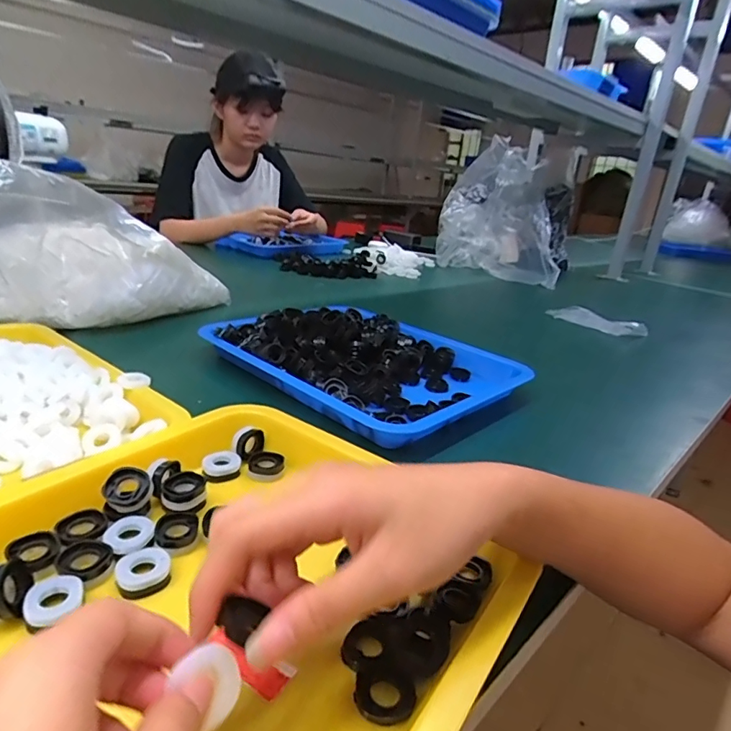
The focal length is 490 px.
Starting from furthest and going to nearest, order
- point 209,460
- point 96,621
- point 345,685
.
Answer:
point 209,460
point 345,685
point 96,621

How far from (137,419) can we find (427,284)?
2.805 ft

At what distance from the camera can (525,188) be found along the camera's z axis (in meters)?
1.462

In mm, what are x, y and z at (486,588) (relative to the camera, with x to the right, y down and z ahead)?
(69, 127, 282)

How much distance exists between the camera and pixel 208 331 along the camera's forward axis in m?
0.570

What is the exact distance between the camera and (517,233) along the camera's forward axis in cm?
140.6

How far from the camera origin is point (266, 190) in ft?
4.940

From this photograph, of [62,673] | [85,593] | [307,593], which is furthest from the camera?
[85,593]

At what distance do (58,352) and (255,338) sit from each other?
185mm

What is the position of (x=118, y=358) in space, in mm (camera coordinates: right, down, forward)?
(-332, -9, 664)

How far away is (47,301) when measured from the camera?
23.30 inches

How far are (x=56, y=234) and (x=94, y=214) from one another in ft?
0.227

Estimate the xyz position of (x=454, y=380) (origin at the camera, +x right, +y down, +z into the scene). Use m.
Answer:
(0.105, 0.017, 0.583)

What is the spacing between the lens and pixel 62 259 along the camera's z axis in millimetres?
579

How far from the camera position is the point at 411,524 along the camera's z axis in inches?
7.85

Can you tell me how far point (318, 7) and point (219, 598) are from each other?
68.9cm

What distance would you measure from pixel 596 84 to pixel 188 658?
1370 millimetres

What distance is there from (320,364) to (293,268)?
0.609m

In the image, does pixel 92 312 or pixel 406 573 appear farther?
pixel 92 312

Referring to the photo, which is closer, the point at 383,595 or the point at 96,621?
the point at 96,621

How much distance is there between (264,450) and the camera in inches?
14.99

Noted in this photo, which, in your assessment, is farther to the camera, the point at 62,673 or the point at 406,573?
the point at 406,573

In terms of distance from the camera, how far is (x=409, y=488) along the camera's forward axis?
0.678 feet
